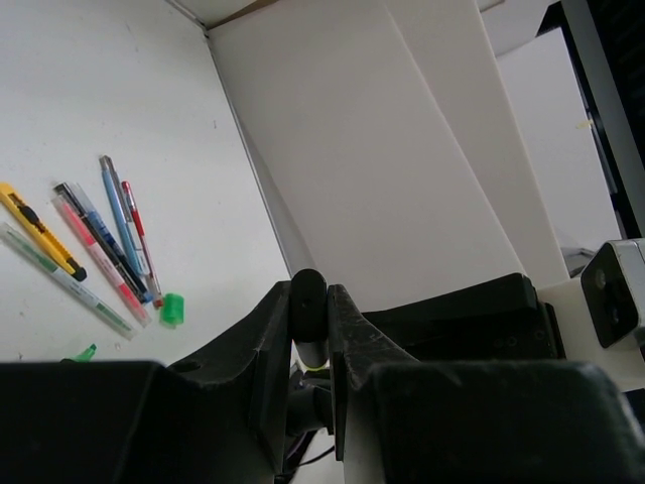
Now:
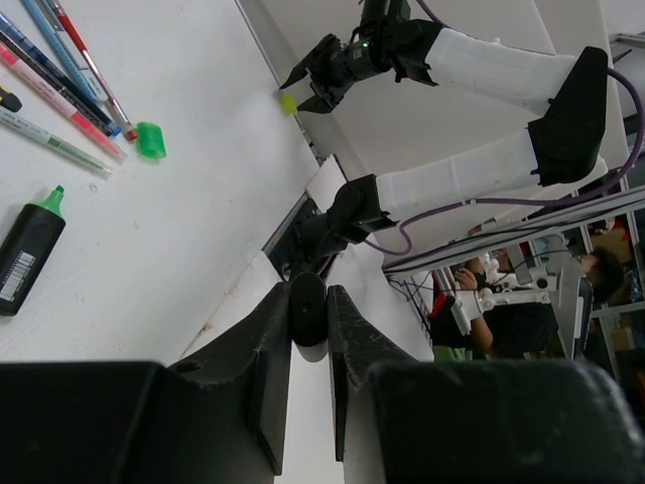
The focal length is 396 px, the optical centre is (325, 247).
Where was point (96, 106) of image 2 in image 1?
[139, 278]
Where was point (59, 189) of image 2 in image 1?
[93, 347]
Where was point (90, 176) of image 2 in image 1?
[118, 337]
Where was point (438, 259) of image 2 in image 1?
hidden
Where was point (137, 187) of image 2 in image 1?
[153, 348]
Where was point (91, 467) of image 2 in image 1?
on the gripper
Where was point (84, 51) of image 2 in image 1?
[142, 236]
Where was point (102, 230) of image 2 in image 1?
hidden
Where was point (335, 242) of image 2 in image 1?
[316, 418]
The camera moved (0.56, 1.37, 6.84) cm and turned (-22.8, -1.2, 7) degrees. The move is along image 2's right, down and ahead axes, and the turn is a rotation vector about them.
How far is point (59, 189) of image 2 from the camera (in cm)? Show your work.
Same point in image 1: (93, 347)
Lens distortion: small
With the camera's turn undone = (93, 347) rotated by (22.8, 1.2, -7) degrees = (115, 213)
Shift in x = 115 - 59 = 56 px
Pixels from centre = 115 - 325 = -210 px
Depth = (focal length * move right - pixels from centre * move ahead) / shift = (396 * 0.56 - (-210) * 6.84) / 56 = (221.76 - (-1436.4)) / 56 = 1658.16 / 56 = 29.6 cm
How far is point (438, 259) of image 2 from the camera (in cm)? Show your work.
Same point in image 1: hidden, so can't triangulate
Estimated depth: about 85.7 cm
